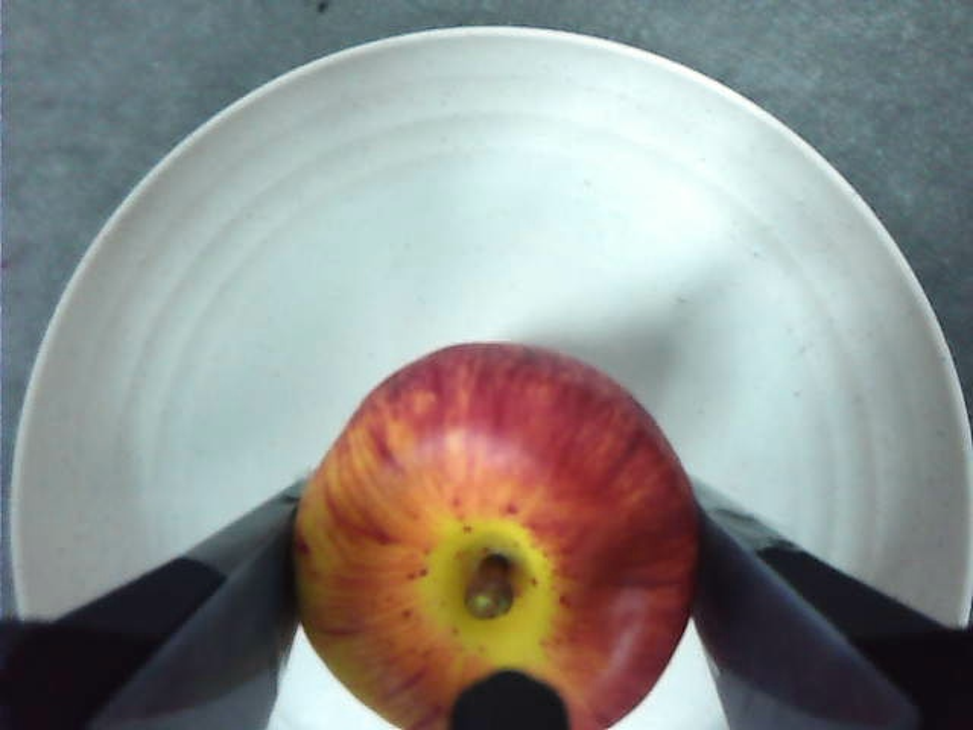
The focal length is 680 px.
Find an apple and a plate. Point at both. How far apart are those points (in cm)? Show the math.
Apple: pixel (494, 525), depth ≈ 9.8 cm
Plate: pixel (502, 213), depth ≈ 17.5 cm
Offset across the image ≈ 6.1 cm
Depth offset = 17.5 - 9.8 = 7.7 cm
Total distance = sqrt(offset across the image^2 + depth offset^2) = sqrt(6.1^2 + 7.7^2) = 9.8 cm
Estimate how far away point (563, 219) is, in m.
0.173
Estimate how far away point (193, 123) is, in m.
0.185
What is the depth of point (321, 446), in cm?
16.9
